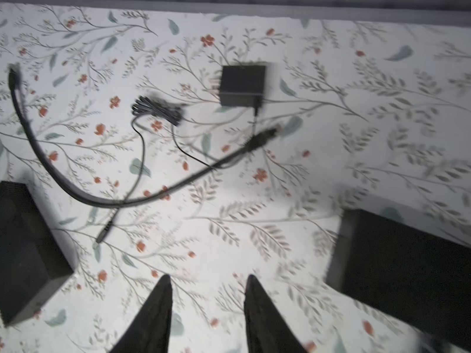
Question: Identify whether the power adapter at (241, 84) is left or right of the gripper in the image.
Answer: I'd say right.

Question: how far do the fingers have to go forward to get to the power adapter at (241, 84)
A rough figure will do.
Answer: 0.17 m in the pointing direction.

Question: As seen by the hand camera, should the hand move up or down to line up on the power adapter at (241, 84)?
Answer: Up, in the camera frame.

